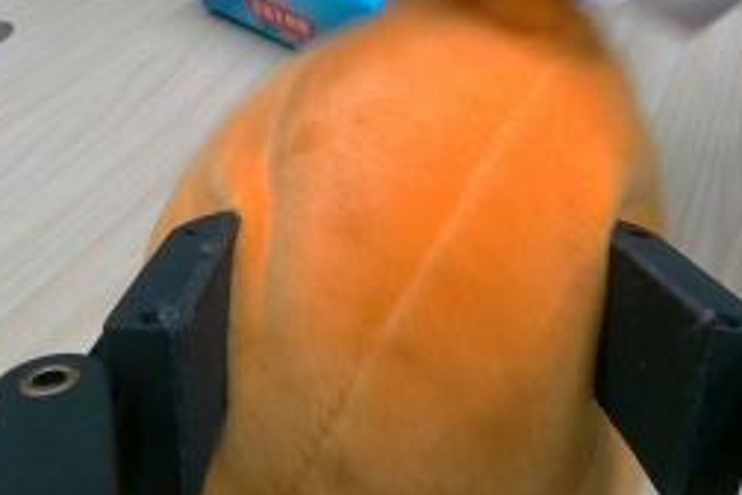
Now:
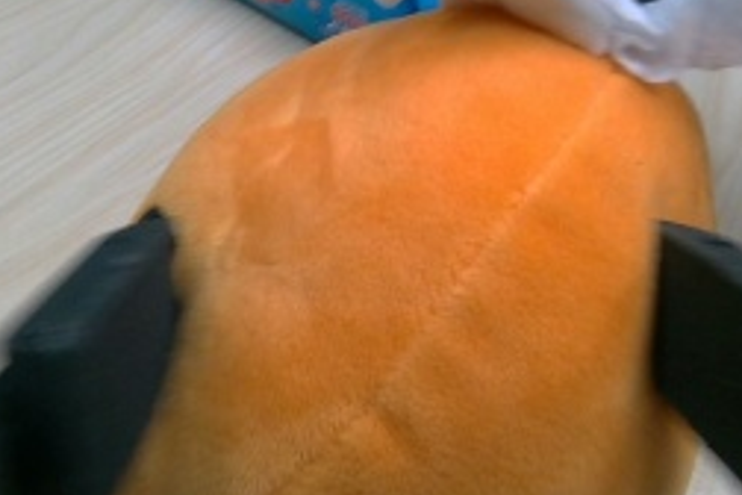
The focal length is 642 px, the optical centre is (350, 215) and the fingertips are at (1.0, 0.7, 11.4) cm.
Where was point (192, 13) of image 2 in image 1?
[229, 57]
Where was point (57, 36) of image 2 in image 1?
[111, 96]
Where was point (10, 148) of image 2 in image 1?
[78, 204]
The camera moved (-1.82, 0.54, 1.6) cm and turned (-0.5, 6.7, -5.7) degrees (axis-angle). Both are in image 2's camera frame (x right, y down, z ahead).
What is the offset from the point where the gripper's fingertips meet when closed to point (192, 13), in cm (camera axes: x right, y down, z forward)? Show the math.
Match in image 1: (229, 57)
Lens distortion: small
Without the rotation = (229, 57) rotated by (0.5, -6.7, 5.7) degrees = (166, 31)
Disparity in x = 166 - 192 = -26 px
Pixels from centre = 166 - 350 = -184 px
Depth = (focal length * move right - pixels from centre * move ahead) / disparity = (642 * (-1.82) - (-184) * 1.6) / (-26) = (-1168.44 - (-294.4)) / (-26) = -874.04 / (-26) = 33.6 cm
Right of the camera = (x - centre x) * depth / focal length = (192 - 350) * 33.6 / 642 = -8.3 cm
Down from the camera = (y - centre y) * depth / focal length = (13 - 215) * 33.6 / 642 = -10.6 cm
From the fingertips = (right, down, depth) - fingertips = (-8.3, -10.6, 33.6) - (1.0, 0.7, 11.4) = (-9.3, -11.3, 22.2) cm
Between the fingers? no
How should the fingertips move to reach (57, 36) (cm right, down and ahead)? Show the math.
Match in image 1: (111, 96)
Lens distortion: small
Without the rotation = (111, 96) rotated by (0.5, -6.7, 5.7) degrees = (35, 56)
Disparity in x = 35 - 57 = -22 px
Pixels from centre = 35 - 350 = -315 px
Depth = (focal length * move right - pixels from centre * move ahead) / disparity = (642 * (-1.82) - (-315) * 1.6) / (-22) = (-1168.44 - (-504)) / (-22) = -664.44 / (-22) = 30.2 cm
Right of the camera = (x - centre x) * depth / focal length = (57 - 350) * 30.2 / 642 = -13.8 cm
Down from the camera = (y - centre y) * depth / focal length = (36 - 215) * 30.2 / 642 = -8.4 cm
From the fingertips = (right, down, depth) - fingertips = (-13.8, -8.4, 30.2) - (1.0, 0.7, 11.4) = (-14.8, -9.1, 18.8) cm
Between the fingers? no
